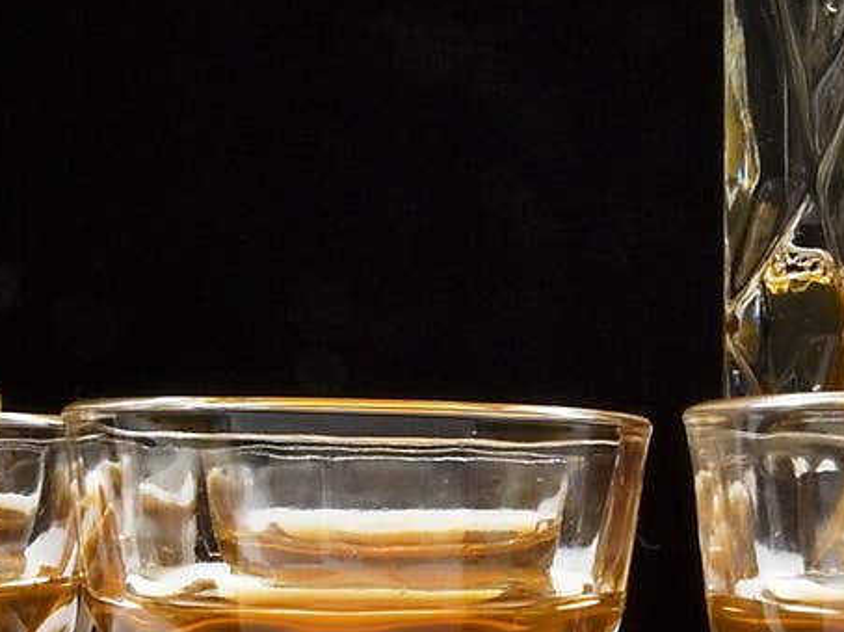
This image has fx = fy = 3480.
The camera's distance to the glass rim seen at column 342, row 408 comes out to 33.1 cm.
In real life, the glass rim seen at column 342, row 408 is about 5.5 cm long.
